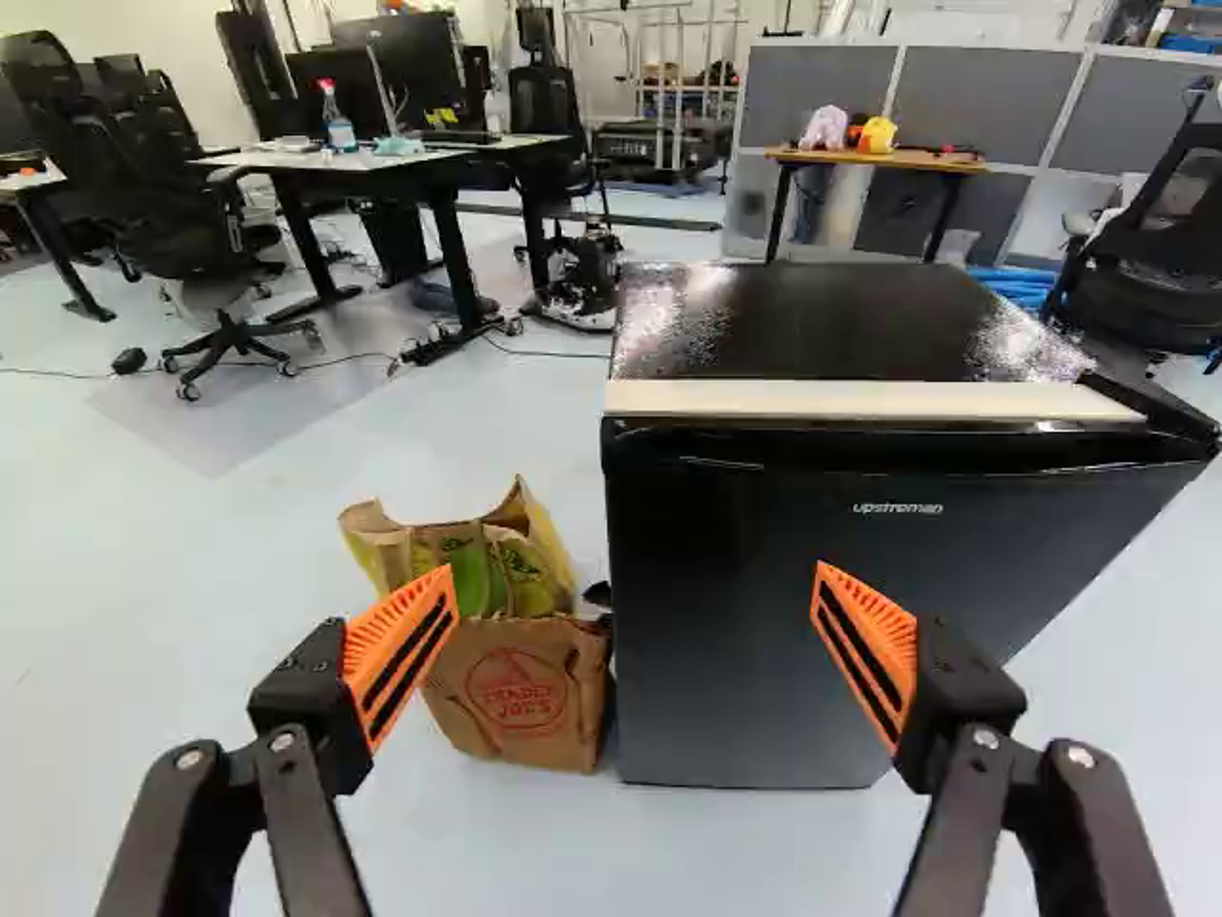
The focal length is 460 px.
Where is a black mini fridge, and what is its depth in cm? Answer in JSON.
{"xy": [875, 421], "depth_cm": 33.8}
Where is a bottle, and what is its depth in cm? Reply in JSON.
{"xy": [340, 138], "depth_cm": 179.6}
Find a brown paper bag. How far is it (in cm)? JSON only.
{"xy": [516, 688], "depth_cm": 78.8}
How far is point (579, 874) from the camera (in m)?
0.727
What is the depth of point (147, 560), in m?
1.242
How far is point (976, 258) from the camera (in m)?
2.652
